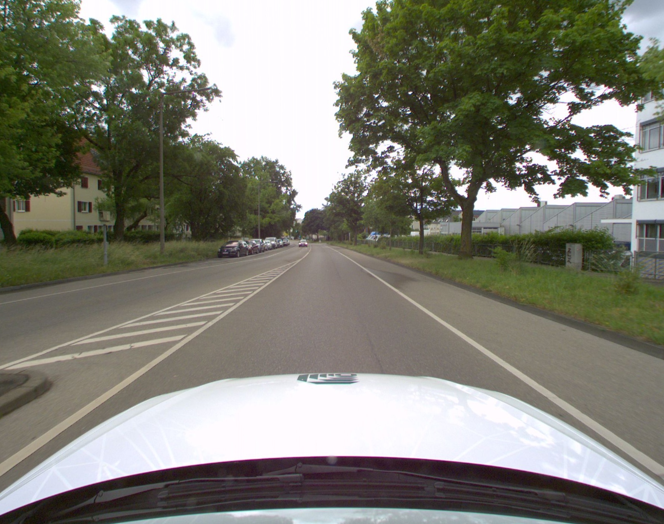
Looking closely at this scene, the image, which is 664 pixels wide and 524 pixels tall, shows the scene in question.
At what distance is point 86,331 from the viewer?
6434 mm

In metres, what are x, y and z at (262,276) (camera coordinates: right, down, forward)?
(-2.90, 0.57, 15.04)

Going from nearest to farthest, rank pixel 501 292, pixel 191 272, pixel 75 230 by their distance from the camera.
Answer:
pixel 501 292
pixel 191 272
pixel 75 230

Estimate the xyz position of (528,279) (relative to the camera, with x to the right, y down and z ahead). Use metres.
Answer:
(5.41, 0.44, 10.26)

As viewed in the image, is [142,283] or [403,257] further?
[403,257]

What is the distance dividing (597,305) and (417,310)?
10.5 ft

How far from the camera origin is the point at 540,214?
75717 millimetres

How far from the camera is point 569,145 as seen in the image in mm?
14721

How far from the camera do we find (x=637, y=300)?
6.94 m

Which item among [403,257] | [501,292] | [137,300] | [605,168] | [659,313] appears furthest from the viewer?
[403,257]

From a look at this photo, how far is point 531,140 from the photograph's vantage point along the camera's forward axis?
11956 mm

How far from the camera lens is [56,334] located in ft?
20.7

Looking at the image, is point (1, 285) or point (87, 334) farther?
point (1, 285)

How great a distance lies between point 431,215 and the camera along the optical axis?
25621 mm

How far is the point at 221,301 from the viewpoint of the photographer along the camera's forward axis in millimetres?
9297

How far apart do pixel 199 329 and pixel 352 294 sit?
15.5 feet

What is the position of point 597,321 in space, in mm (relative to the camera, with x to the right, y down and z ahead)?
(4213, 922, 6006)

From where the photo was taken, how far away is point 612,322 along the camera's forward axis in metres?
5.70

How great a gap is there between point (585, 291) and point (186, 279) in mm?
12985

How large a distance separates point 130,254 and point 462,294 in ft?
63.5

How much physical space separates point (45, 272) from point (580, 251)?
21.7 metres

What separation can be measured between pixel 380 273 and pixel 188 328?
10.6 meters

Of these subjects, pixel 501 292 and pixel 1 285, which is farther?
pixel 1 285
